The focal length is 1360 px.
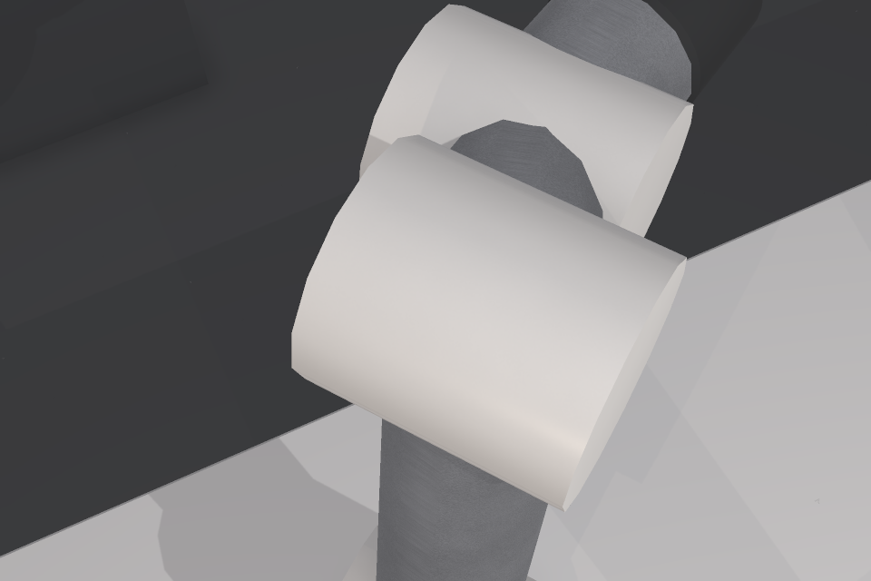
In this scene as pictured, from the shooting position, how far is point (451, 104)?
497 mm

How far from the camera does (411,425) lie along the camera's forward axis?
0.438 meters

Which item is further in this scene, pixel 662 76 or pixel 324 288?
pixel 662 76

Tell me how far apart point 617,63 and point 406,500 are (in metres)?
0.186

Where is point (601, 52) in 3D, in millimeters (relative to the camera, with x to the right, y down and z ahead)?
(63, -91, 521)

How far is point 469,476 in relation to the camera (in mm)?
477

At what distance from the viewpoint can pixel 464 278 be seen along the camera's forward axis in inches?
16.23

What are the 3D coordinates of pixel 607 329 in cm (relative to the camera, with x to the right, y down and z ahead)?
(5.1, 1.2, 40.4)

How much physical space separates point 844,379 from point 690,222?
83.9cm

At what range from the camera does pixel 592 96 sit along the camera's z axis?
0.495 metres

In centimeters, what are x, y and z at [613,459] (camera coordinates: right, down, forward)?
(11.8, 11.2, 90.3)

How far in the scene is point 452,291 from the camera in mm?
413

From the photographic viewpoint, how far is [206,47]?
6.177 ft

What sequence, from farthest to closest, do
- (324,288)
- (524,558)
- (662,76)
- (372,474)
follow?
1. (372,474)
2. (524,558)
3. (662,76)
4. (324,288)

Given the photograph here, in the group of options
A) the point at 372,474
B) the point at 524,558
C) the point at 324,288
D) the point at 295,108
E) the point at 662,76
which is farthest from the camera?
the point at 295,108

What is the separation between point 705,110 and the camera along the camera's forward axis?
5.984 feet

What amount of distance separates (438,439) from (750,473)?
1.678 feet

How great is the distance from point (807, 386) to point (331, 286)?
0.581 metres

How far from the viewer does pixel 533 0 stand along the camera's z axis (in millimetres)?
1908

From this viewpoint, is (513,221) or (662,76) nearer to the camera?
(513,221)

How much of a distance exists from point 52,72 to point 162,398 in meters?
0.431

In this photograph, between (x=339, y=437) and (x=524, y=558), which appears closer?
(x=524, y=558)

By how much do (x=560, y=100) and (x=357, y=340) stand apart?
0.426 ft
